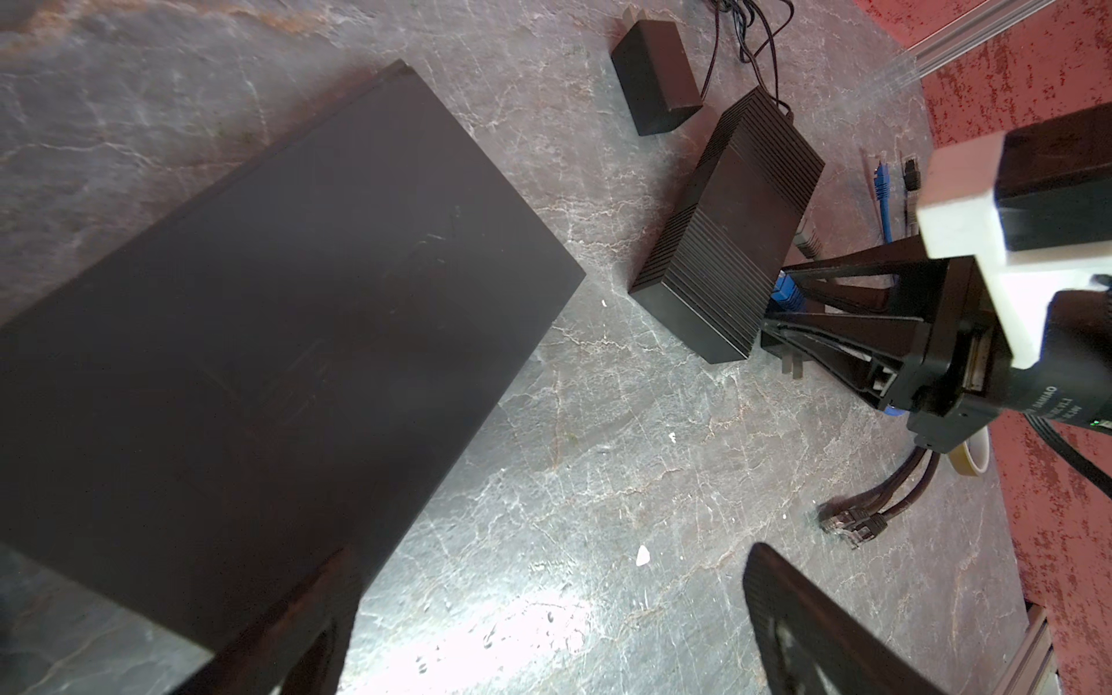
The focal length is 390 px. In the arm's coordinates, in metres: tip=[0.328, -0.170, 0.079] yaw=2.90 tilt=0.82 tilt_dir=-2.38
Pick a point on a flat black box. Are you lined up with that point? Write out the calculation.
Flat black box: at (271, 330)
Spot straight below the gripper: (457, 516)
Gap right in the image ≈ -0.065 m
Gap up in the image ≈ 0.058 m
Image right, in the arm's axes = (cos(yaw), sin(yaw)) = (cos(2.90), sin(2.90)) = (-0.971, 0.239)
Image up, in the arm's axes = (-sin(yaw), cos(yaw)) = (-0.239, -0.971)
Move = gap right * image right + gap up * image up = -0.065 * (-0.971, 0.239) + 0.058 * (-0.239, -0.971) = (0.049, -0.072) m
New position = tip + move = (0.328, -0.170) + (0.049, -0.072) = (0.377, -0.242) m
Length of the move = sqrt(0.049^2 + (-0.072)^2) = 0.087 m
Lined up (within 0.02 m)? 0.087 >= 0.02, so no
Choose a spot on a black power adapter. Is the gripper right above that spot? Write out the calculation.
Black power adapter: at (656, 79)
Spot straight below the gripper: (457, 516)
Gap right in the image ≈ 0.097 m
Gap up in the image ≈ 0.211 m
Image right, in the arm's axes = (cos(yaw), sin(yaw)) = (cos(2.90), sin(2.90)) = (-0.971, 0.239)
Image up, in the arm's axes = (-sin(yaw), cos(yaw)) = (-0.239, -0.971)
Move = gap right * image right + gap up * image up = 0.097 * (-0.971, 0.239) + 0.211 * (-0.239, -0.971) = (-0.145, -0.182) m
New position = tip + move = (0.328, -0.170) + (-0.145, -0.182) = (0.183, -0.352) m
Length of the move = sqrt((-0.145)^2 + (-0.182)^2) = 0.233 m
Lined up (within 0.02 m)? 0.233 >= 0.02, so no
